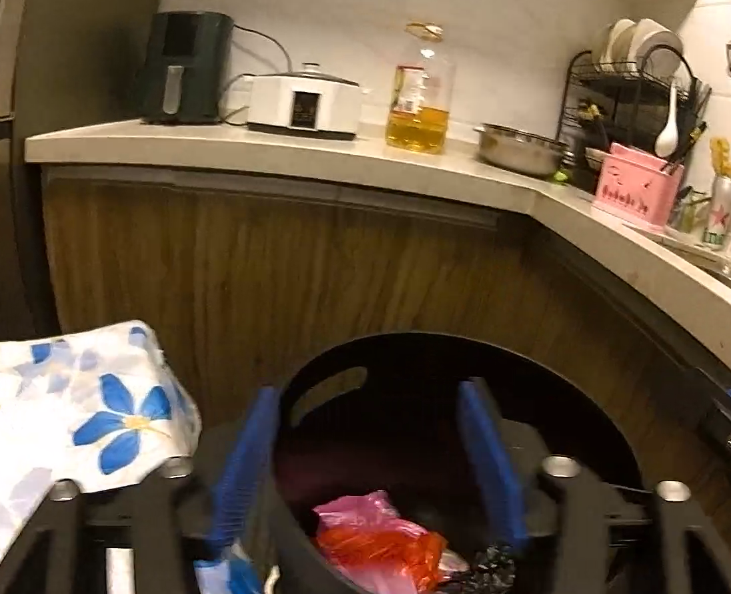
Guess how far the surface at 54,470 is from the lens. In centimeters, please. 20.1 cm.
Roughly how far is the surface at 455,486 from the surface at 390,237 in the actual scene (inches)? 18.0 in.
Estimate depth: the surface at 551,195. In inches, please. 24.5 in.
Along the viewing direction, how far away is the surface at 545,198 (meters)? 0.616 m.
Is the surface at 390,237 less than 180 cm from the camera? Yes.
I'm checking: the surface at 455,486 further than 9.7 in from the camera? Yes.
